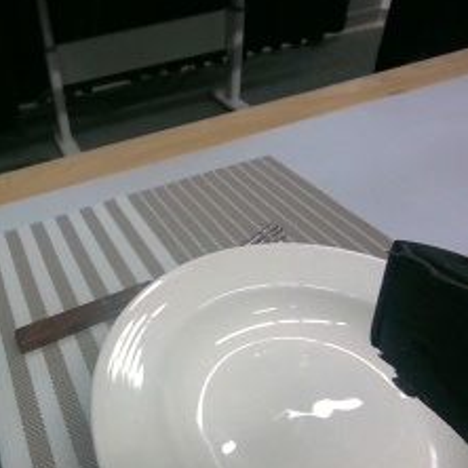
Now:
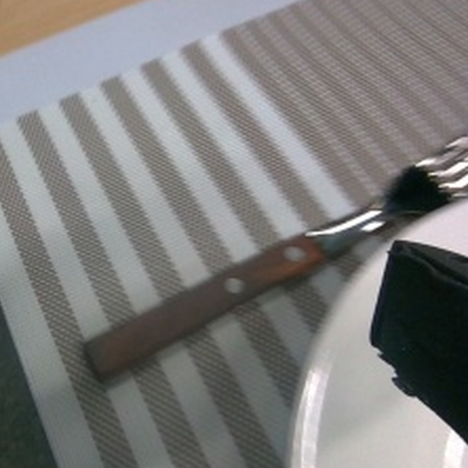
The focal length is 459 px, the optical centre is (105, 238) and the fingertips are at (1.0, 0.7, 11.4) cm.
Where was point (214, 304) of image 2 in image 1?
[94, 314]
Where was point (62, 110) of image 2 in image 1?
[30, 229]
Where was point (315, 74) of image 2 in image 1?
[174, 214]
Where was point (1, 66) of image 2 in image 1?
[1, 208]
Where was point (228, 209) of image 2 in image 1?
[113, 274]
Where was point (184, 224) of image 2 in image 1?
[87, 281]
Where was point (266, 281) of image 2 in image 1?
[123, 301]
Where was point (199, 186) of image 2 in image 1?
[100, 264]
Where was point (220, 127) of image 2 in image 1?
[118, 238]
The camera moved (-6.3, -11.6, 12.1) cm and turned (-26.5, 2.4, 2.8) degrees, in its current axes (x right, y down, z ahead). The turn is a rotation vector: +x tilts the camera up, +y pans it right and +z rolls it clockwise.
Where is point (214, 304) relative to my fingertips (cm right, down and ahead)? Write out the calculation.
Same point in image 1: (94, 314)
Lens distortion: small
With the camera's turn undone = (94, 314) rotated by (26.5, -2.4, -2.8) degrees = (72, 98)
Disparity in y = 98 - 304 = -206 px
Pixels from centre = 98 - 238 = -140 px
Depth = (focal length * move down - pixels from centre * move ahead) / disparity = (459 * (-11.6) - (-140) * 12.1) / (-206) = (-5324.4 - (-1694)) / (-206) = -3630.4 / (-206) = 17.6 cm
Right of the camera = (x - centre x) * depth / focal length = (214 - 105) * 17.6 / 459 = 4.2 cm
Down from the camera = (y - centre y) * depth / focal length = (304 - 238) * 17.6 / 459 = 2.5 cm
Offset = (right, down, depth) - fingertips = (4.2, 2.5, 17.6) - (1.0, 0.7, 11.4) = (3.2, 1.8, 6.2) cm
Would the fingertips close on that exact spot? no
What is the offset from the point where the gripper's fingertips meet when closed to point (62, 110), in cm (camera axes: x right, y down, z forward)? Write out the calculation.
Same point in image 1: (30, 229)
Lens distortion: small
With the camera's turn undone = (30, 229) rotated by (26.5, -2.4, -2.8) degrees = (-7, 2)
Disparity in y = 2 - 110 = -108 px
Pixels from centre = 2 - 238 = -236 px
Depth = (focal length * move down - pixels from centre * move ahead) / disparity = (459 * (-11.6) - (-236) * 12.1) / (-108) = (-5324.4 - (-2855.6)) / (-108) = -2468.8 / (-108) = 22.9 cm
Right of the camera = (x - centre x) * depth / focal length = (62 - 105) * 22.9 / 459 = -2.1 cm
Down from the camera = (y - centre y) * depth / focal length = (110 - 238) * 22.9 / 459 = -6.4 cm
Offset = (right, down, depth) - fingertips = (-2.1, -6.4, 22.9) - (1.0, 0.7, 11.4) = (-3.1, -7.1, 11.5) cm
Would the fingertips close on that exact spot? no
